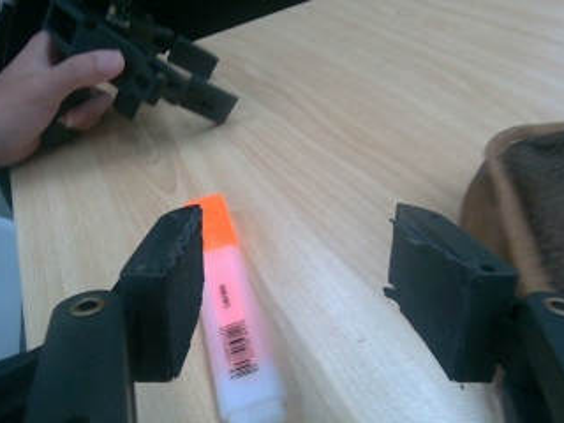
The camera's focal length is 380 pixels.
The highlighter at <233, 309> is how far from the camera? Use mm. 167 millimeters
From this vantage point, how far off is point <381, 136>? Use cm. 26.2 centimeters
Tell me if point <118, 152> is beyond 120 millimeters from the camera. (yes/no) yes
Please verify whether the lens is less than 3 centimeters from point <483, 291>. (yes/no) no
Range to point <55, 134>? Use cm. 29.1 centimeters
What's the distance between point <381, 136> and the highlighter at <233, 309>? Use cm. 16.0 centimeters
